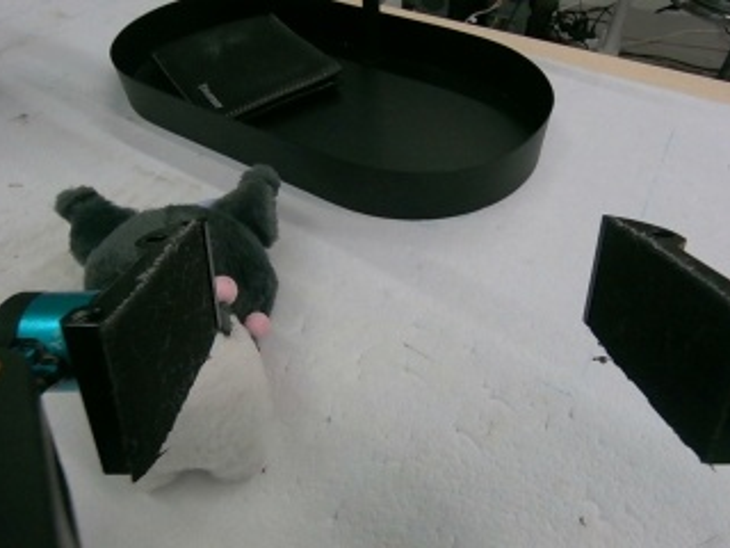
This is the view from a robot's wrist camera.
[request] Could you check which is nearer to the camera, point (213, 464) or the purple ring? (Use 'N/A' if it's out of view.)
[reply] N/A
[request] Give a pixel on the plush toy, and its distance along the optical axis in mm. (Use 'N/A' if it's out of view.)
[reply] (242, 261), 173 mm
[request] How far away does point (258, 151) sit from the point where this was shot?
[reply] approximately 264 mm
